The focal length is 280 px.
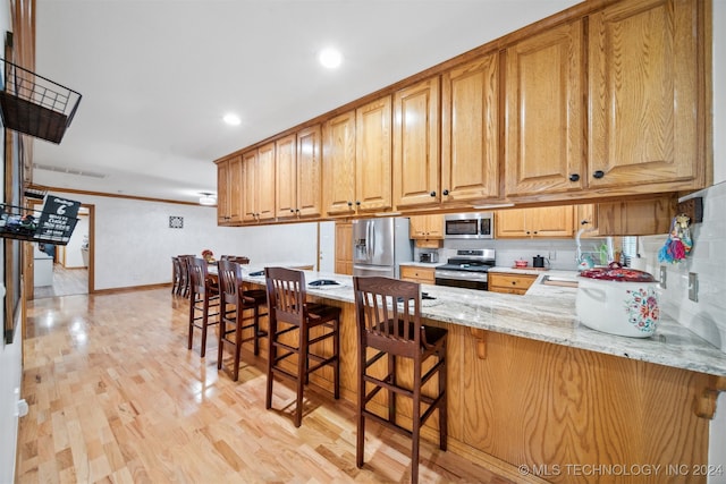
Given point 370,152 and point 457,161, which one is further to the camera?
point 370,152

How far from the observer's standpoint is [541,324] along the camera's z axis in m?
1.28

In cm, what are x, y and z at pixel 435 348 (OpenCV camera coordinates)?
(37, 55, 147)

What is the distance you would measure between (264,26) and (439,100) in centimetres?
109

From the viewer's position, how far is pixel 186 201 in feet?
24.8

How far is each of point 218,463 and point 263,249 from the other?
22.4 feet

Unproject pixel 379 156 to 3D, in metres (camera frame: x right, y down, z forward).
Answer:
(0.12, -0.63, 2.12)

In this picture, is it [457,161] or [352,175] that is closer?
[457,161]

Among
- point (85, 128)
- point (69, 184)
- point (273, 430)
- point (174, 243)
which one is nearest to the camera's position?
point (273, 430)

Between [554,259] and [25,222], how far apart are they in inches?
175

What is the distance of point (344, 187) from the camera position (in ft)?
7.60

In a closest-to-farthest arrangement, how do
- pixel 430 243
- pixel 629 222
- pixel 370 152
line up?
pixel 629 222 < pixel 370 152 < pixel 430 243

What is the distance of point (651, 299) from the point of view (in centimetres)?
109

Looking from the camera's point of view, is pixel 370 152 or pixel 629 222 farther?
pixel 370 152

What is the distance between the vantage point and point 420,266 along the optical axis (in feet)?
13.5

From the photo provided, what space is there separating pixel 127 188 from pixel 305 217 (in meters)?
5.42

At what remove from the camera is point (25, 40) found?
1.36 meters

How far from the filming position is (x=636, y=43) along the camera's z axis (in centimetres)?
126

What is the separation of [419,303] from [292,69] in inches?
66.6

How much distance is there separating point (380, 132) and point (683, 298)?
1876mm

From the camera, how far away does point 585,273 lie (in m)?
1.27

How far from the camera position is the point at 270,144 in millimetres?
3004

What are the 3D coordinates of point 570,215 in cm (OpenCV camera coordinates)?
(239, -30, 329)
